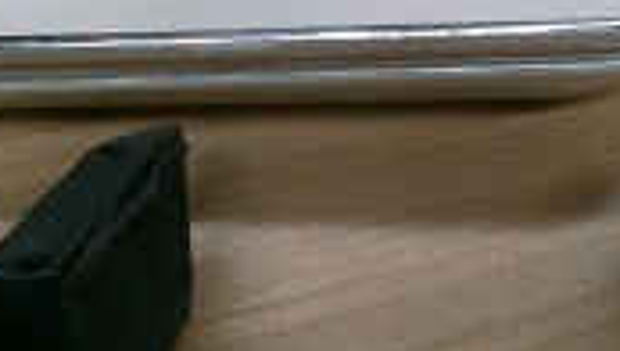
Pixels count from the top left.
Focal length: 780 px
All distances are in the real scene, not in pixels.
Estimate the distance that separates the spot at x=263, y=137 and the spot at x=263, y=73.
Answer:
0.022 metres.
How far from the camera would you say the spot at x=489, y=324 is?
Answer:
0.102 metres.
Find the distance between the spot at x=539, y=159 and the camera.
Answer:
0.113 metres.
How far off is the spot at x=539, y=159 from the spot at x=489, y=324?
Answer:
0.026 metres.
Estimate depth: the spot at x=263, y=73.
Answer:
0.096 metres.
Estimate, in the real 3D scene, the distance from the spot at x=252, y=41 to the spot at x=238, y=281.
Answer:
0.034 metres.
What's the camera's distance to the spot at x=263, y=137?
Answer:
0.117 metres.
i need the depth for the spot at x=456, y=170
Answer:
0.113 metres.
